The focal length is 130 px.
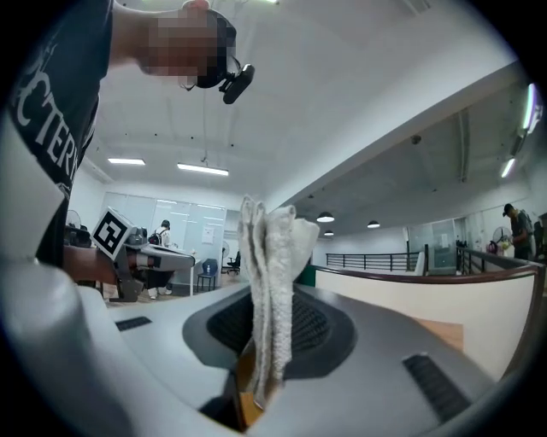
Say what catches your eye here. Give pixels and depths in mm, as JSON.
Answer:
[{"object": "cloth", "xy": [269, 291], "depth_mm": 85}]

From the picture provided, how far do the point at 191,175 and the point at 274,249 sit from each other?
460.5 centimetres

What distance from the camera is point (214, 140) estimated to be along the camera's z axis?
281.6 cm

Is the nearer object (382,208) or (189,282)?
(189,282)

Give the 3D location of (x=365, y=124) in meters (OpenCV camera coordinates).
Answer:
(0.923, -0.951, 0.972)

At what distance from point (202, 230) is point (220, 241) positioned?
2.139ft

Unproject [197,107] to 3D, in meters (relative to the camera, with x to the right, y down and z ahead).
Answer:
(-1.587, -2.309, 1.949)

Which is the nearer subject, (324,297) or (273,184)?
(324,297)

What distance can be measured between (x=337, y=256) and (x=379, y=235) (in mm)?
2658

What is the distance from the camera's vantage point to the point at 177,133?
2.457m

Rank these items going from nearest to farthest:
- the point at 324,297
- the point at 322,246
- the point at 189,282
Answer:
the point at 324,297 < the point at 189,282 < the point at 322,246

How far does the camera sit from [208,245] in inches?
135.45

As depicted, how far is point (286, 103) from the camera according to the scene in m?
2.011

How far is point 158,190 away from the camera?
3.094 metres

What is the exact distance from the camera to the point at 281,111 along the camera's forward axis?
217.5 cm

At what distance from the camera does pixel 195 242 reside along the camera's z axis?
10.880 feet

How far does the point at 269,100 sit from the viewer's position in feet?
6.424

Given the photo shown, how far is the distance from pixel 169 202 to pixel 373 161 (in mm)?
5528
